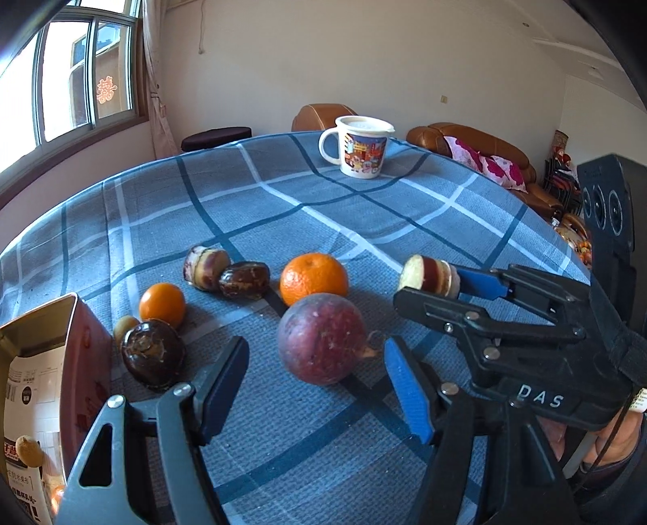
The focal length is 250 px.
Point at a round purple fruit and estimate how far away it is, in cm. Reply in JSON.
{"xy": [322, 339], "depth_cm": 11.5}
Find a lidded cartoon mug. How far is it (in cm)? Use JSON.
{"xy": [362, 145], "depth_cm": 35.3}
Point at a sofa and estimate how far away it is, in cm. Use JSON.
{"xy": [480, 147], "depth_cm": 204.2}
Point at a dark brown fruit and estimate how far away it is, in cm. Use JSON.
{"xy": [154, 355], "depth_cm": 11.7}
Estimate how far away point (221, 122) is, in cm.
192.8
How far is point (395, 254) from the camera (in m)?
0.232
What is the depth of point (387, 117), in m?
2.113
